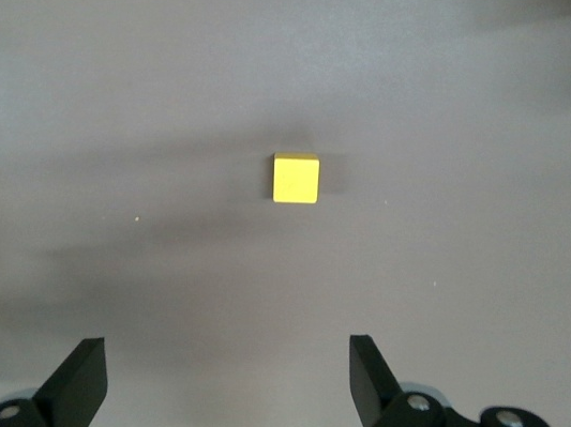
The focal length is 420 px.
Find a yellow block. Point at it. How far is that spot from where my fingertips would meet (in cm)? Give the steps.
Where the fingertips would meet: pixel (228, 344), depth ≈ 16.4 cm
Yellow block: pixel (297, 170), depth ≈ 46.7 cm
Ahead = object depth − fingertip depth = 46.7 − 16.4 = 30.3 cm
Right of the fingertips ≈ 5.8 cm
Down from the fingertips ≈ -8.5 cm
Total distance = √(ahead² + right² + down²) = √(30.3² + 5.8² + (-8.5)²) = 32.0 cm
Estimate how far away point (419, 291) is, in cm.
53.7
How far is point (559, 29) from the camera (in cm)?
45.0
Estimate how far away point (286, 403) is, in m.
0.59
